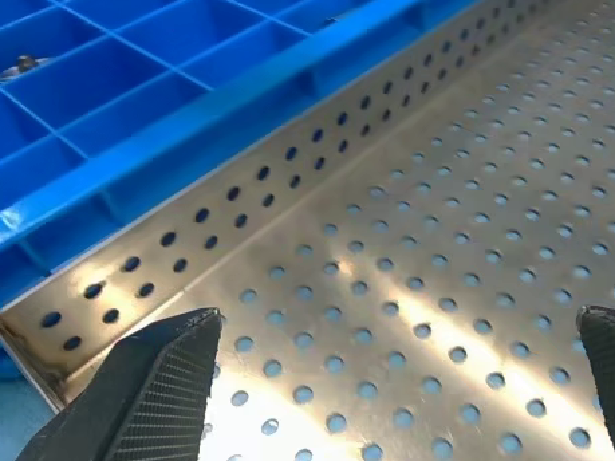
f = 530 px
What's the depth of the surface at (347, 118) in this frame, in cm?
25.2 cm
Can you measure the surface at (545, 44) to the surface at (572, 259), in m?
0.171 m
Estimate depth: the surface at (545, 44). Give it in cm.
32.7 cm
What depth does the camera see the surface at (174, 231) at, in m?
0.205 m
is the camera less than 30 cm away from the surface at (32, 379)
yep
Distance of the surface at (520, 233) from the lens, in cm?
23.0 cm
